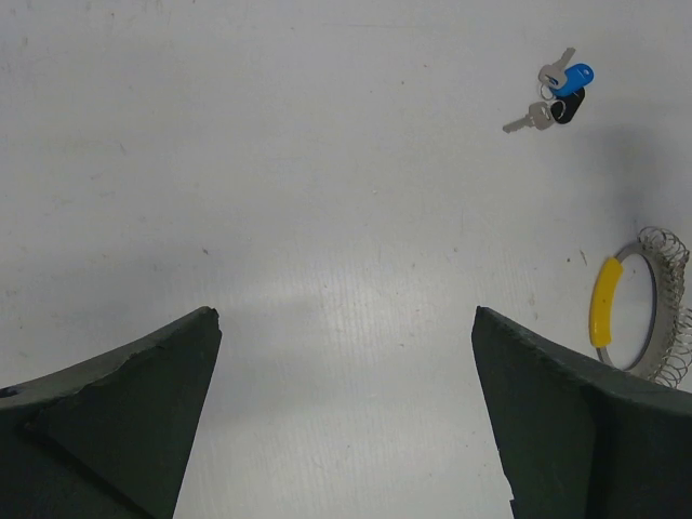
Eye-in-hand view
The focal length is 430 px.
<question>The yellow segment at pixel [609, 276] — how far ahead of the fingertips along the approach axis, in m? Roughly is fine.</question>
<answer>0.15</answer>
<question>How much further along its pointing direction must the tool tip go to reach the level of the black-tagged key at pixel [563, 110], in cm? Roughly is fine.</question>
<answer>27</answer>
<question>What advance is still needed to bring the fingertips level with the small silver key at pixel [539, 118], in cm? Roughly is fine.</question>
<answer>26</answer>
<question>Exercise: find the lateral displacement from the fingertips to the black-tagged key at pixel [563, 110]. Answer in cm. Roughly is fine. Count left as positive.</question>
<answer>-19</answer>
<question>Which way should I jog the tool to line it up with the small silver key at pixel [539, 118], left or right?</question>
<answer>right</answer>
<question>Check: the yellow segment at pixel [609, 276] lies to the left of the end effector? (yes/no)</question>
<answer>no</answer>
